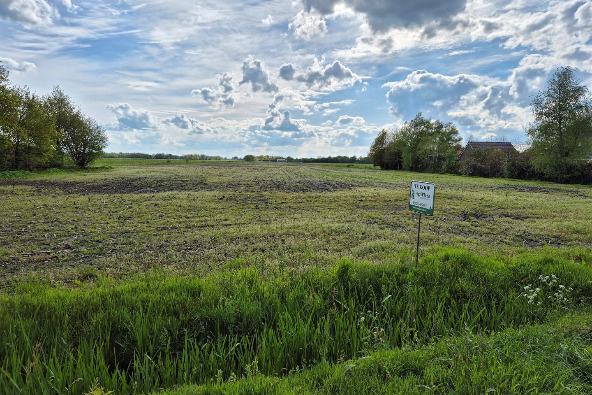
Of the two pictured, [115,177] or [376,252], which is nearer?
[376,252]

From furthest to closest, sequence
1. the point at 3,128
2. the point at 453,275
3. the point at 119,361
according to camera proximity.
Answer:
the point at 3,128 → the point at 453,275 → the point at 119,361

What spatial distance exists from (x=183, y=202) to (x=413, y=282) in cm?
1334

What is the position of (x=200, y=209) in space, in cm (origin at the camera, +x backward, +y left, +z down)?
(-1327, 455, 56)

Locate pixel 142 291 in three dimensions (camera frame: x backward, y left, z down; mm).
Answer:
(-4102, 2268, 1394)

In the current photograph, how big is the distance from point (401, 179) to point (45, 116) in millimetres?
47423

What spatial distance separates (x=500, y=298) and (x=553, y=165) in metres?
44.7

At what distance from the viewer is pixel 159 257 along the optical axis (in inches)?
259

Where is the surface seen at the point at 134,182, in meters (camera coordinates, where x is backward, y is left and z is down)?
(-26.88, 15.66, -1.49)

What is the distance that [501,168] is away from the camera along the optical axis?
4588cm

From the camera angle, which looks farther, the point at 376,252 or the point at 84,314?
the point at 376,252

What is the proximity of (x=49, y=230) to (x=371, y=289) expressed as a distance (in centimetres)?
1019

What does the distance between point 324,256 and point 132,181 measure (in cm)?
2725

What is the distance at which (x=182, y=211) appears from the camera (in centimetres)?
1258

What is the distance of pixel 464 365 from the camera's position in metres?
2.45

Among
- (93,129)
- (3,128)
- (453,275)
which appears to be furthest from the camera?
(93,129)

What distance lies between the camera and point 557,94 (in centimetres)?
3741

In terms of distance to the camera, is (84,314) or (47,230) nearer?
(84,314)

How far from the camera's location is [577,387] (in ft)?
7.70

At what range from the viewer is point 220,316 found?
361 centimetres

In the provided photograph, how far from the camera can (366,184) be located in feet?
94.6

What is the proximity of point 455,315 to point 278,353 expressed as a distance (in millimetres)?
2739

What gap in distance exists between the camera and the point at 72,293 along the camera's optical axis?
4012 millimetres
